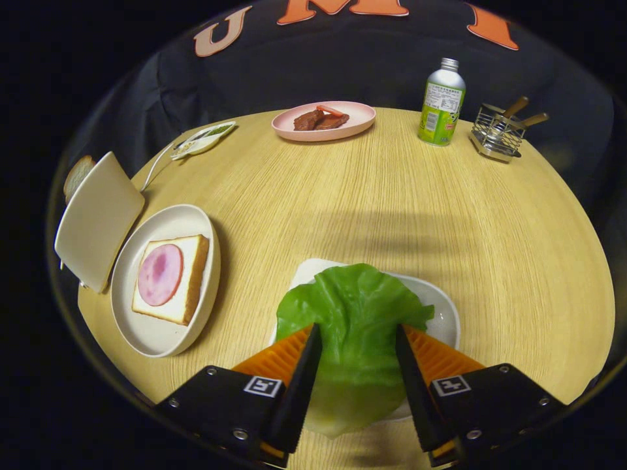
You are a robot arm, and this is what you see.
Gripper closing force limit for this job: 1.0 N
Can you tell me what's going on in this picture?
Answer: A gripper with black and orange fingers is at a lettuce leaf over a white dish on a wooden table, with a slice of bread topped with a pink round slice, a plate of food and a bottle nearby.
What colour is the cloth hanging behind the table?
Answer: It is a very dark colour, close to black or navy.
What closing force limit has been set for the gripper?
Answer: The gripper closing force limit is 1.0 N.
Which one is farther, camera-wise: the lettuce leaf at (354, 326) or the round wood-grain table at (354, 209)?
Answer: The round wood-grain table
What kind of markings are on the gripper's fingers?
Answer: They carry small square black-and-white tags.
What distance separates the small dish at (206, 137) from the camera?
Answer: 456 mm
